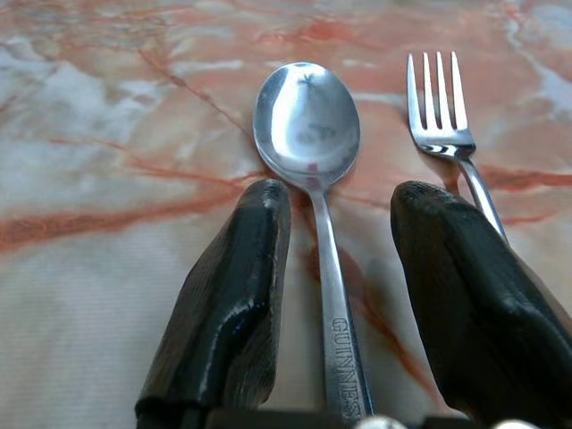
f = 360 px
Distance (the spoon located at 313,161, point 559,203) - 8.5cm
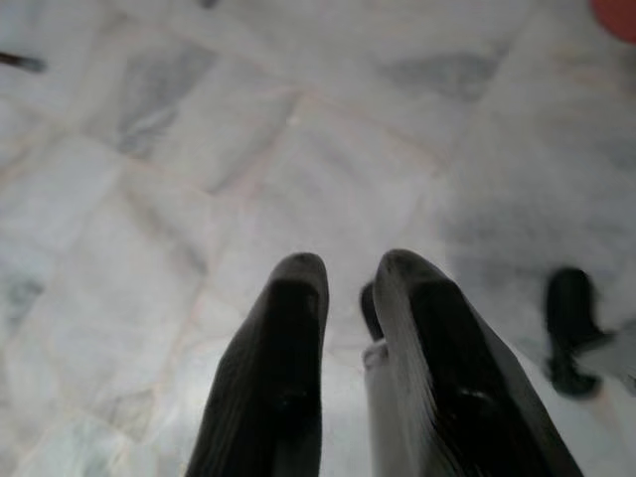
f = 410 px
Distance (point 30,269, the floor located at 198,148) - 42.9cm
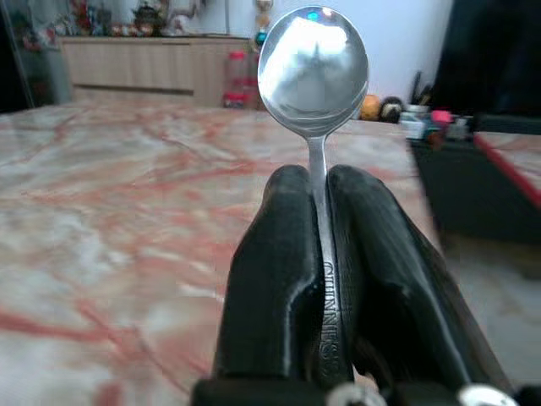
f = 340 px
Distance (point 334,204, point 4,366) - 21.1cm
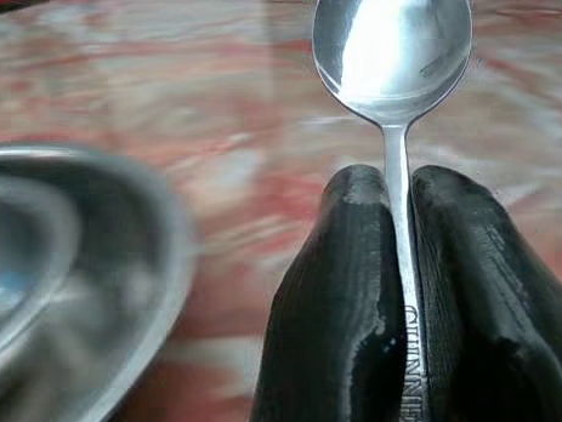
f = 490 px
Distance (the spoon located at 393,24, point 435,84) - 1.8cm
